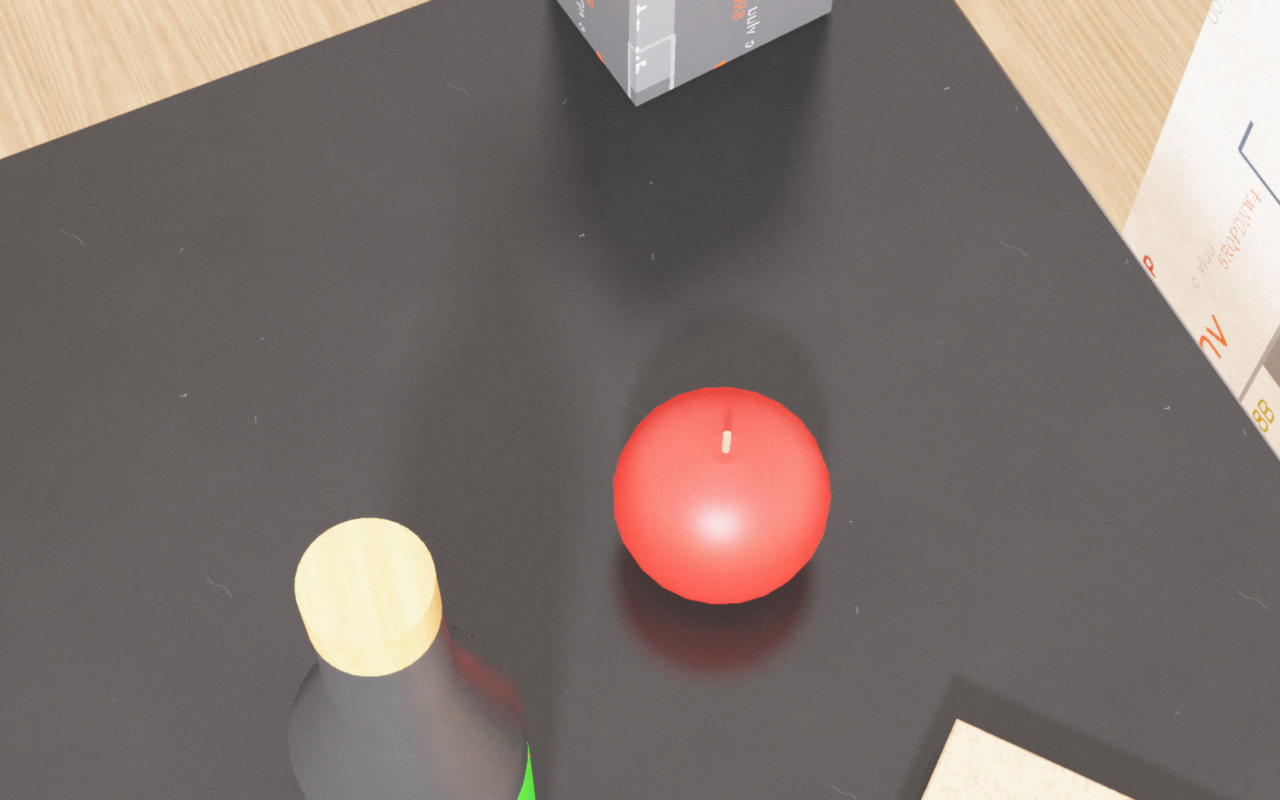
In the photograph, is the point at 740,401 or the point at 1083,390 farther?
the point at 1083,390

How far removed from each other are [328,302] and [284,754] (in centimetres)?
17.0

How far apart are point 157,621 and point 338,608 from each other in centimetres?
26.6

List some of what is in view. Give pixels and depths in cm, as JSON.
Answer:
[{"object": "bottle", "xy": [398, 681], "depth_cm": 45.0}]

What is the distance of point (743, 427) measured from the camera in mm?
642

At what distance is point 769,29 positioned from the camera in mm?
788

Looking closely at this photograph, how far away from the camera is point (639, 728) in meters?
0.66

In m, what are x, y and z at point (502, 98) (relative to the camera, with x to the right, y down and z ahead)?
(-0.053, -0.116, 0.782)

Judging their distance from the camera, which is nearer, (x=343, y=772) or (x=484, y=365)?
(x=343, y=772)

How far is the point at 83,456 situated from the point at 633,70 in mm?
245

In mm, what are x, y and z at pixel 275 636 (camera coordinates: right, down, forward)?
(-121, 79, 676)

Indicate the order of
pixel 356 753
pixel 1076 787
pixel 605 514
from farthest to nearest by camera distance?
1. pixel 605 514
2. pixel 1076 787
3. pixel 356 753

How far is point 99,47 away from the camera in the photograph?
1.86 m

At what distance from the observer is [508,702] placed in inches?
20.09

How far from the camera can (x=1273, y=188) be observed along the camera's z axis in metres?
1.15

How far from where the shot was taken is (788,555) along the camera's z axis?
0.64 m

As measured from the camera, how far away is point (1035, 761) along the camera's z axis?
63.3cm

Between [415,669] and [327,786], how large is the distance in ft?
0.21
